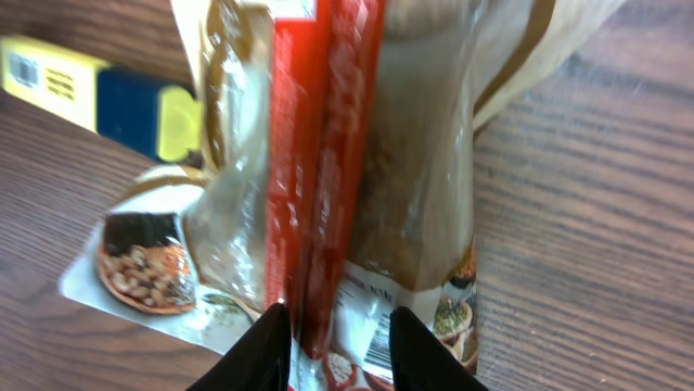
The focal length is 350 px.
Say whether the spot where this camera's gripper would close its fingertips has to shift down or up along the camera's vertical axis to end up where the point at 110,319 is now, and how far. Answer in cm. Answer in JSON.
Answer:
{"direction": "down", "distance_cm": 3.0}

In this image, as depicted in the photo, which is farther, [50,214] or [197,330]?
[50,214]

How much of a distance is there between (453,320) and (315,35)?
0.270 ft

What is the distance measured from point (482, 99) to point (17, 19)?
0.20 meters

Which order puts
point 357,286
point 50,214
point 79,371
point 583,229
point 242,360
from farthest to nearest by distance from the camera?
point 79,371
point 50,214
point 583,229
point 357,286
point 242,360

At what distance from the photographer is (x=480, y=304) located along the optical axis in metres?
0.13

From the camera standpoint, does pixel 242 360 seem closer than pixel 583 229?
Yes

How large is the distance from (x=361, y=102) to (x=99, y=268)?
0.327 feet

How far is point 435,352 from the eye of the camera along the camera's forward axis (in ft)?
0.22

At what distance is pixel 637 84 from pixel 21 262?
28.3cm

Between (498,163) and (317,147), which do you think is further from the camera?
(498,163)

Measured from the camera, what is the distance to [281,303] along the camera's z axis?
0.09 m

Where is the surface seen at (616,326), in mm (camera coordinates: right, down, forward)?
(90, 44, 115)

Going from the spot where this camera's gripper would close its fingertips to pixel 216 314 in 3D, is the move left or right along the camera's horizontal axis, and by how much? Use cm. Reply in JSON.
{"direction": "left", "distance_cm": 4.1}

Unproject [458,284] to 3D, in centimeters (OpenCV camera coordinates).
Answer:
(3.1, 2.4, 9.5)

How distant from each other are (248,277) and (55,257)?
14.6 centimetres

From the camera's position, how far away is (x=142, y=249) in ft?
0.37

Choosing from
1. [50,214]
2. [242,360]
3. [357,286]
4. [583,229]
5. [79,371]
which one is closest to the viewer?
[242,360]

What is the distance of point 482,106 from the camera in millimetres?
104

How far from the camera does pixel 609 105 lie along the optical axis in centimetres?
10.2

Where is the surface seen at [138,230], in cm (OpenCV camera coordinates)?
(-6.7, 1.2, 11.4)

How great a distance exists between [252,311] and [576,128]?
4.44 inches

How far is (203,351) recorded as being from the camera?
6.59 inches

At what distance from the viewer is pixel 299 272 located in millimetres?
87

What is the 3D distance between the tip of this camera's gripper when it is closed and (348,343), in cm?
0.6

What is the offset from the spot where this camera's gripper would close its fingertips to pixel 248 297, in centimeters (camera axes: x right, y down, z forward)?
(-2.8, -0.4, 0.9)

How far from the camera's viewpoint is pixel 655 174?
103mm
